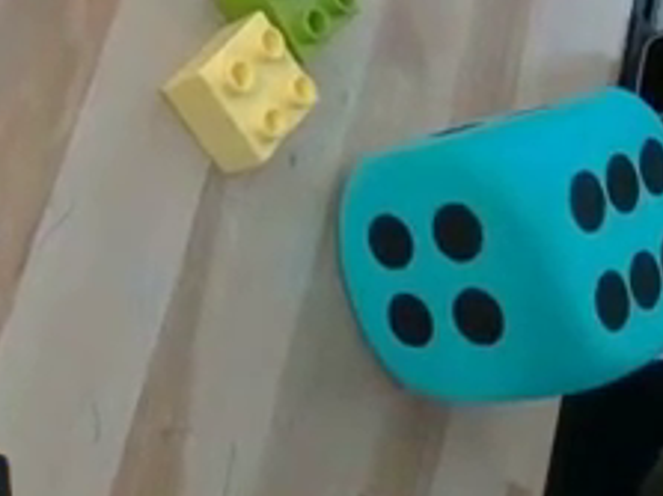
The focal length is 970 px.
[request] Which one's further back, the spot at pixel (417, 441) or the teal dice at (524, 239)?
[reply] spot at pixel (417, 441)
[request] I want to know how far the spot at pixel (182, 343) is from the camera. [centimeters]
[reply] 27
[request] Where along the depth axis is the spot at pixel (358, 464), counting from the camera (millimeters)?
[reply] 313
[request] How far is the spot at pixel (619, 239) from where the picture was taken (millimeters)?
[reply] 279
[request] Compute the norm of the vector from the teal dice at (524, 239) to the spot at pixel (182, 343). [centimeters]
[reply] 10
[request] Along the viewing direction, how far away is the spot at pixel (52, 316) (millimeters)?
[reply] 244
